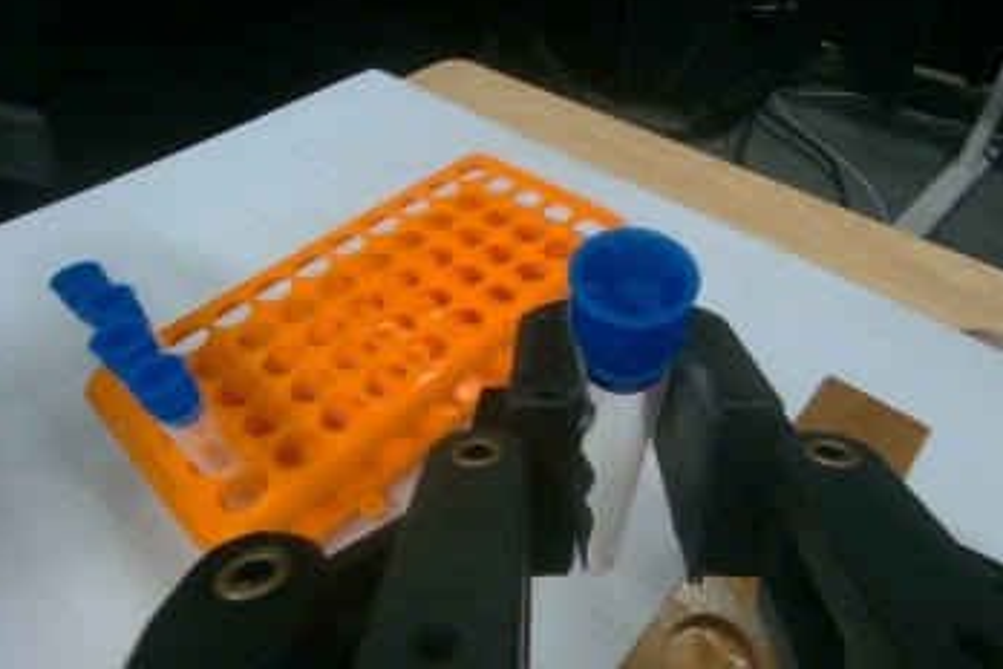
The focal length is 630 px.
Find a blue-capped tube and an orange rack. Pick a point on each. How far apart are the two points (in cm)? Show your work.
Blue-capped tube: at (635, 275), depth ≈ 7.1 cm
Orange rack: at (347, 350), depth ≈ 28.1 cm
Offset in the image plane ≈ 10.4 cm
Depth offset = 28.1 - 7.1 = 21.0 cm
Distance = √(offset in the image plane² + depth offset²) = √(10.4² + 21.0²) = 23.4 cm
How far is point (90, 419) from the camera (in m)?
0.32
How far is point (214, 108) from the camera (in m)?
1.05
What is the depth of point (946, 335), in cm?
33.7
